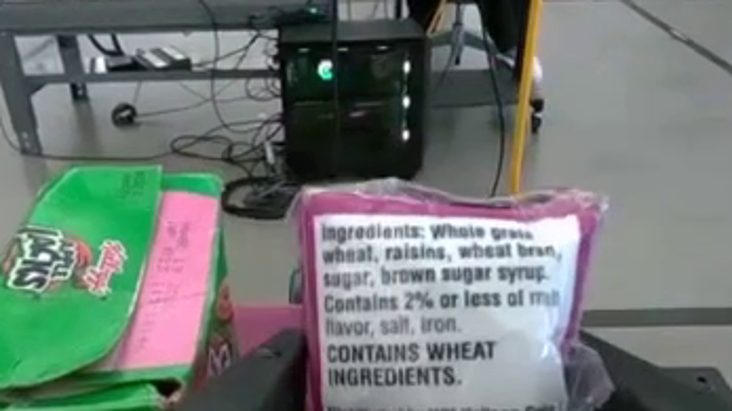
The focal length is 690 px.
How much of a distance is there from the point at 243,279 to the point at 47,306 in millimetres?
1713

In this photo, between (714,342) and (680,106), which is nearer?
(714,342)

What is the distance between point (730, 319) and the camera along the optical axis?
161.7 cm

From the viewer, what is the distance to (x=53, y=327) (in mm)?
105

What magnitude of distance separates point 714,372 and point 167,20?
90.82 inches

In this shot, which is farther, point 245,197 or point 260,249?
point 245,197

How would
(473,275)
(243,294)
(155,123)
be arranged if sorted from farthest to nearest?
(155,123) > (243,294) > (473,275)

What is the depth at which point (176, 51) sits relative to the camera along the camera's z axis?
2.71m

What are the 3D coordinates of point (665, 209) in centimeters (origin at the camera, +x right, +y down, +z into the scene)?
(91.5, 1.4, 209.0)

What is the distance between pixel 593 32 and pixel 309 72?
217.4cm

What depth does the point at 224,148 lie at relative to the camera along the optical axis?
2.52m

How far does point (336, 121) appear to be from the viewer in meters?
2.26

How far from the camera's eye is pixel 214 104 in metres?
2.91

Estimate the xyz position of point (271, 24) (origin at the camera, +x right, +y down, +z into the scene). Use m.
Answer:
(-0.317, -0.601, 2.292)

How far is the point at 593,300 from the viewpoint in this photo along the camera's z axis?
1.69m

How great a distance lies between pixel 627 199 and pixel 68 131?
2079mm

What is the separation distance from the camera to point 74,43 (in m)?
2.77

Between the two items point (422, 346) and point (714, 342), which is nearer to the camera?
point (422, 346)

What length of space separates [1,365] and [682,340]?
1679 millimetres

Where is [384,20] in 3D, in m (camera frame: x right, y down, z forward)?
(0.062, -0.622, 2.323)

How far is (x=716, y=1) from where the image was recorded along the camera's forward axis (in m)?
4.34

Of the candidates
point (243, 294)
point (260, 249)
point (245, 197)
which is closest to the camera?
point (243, 294)

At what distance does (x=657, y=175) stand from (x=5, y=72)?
7.464ft
